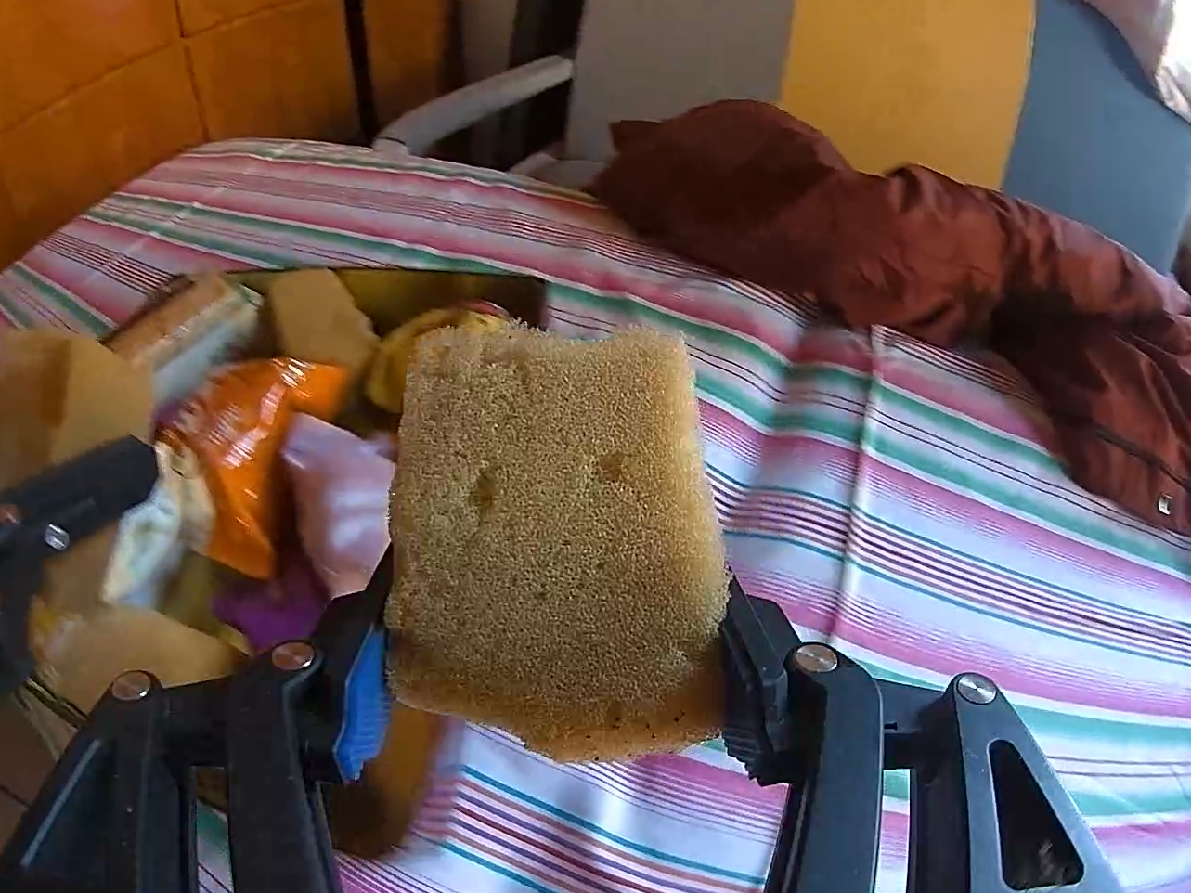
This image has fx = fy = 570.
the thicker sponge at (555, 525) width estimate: 57 millimetres.
